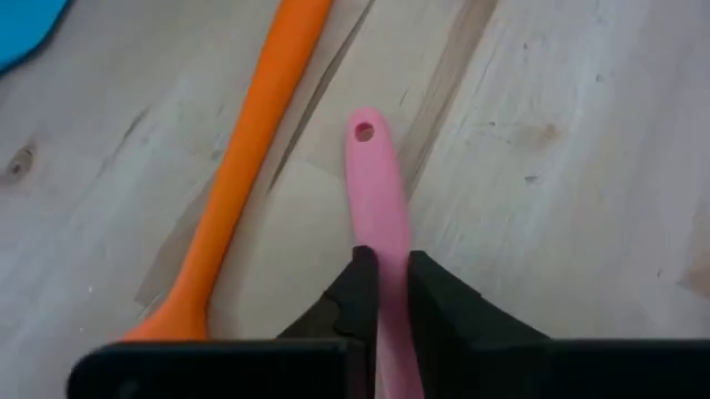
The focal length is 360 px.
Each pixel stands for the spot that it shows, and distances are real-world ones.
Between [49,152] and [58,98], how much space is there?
16 mm

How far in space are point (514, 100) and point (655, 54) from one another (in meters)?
0.039

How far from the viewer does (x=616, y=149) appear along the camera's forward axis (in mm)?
91

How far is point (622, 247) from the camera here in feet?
0.285

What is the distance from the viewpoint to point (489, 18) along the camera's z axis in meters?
0.099

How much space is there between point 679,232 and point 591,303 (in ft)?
0.093

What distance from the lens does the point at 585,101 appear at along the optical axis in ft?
0.307

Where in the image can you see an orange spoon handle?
(239, 176)

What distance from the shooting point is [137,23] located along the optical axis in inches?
4.11

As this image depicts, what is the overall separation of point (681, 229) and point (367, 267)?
3.05 inches

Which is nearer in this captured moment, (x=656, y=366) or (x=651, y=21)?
(x=656, y=366)

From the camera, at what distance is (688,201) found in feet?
0.288

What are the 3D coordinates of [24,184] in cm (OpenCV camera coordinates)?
(-9.1, -0.5, 9.7)

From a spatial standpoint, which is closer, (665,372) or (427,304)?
(665,372)

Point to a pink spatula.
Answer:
(379, 211)

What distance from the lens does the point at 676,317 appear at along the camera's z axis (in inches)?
3.27

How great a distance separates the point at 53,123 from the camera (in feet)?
0.327

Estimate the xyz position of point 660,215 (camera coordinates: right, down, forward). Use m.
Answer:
(0.075, 0.003, 0.088)

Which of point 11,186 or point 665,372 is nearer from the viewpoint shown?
point 665,372
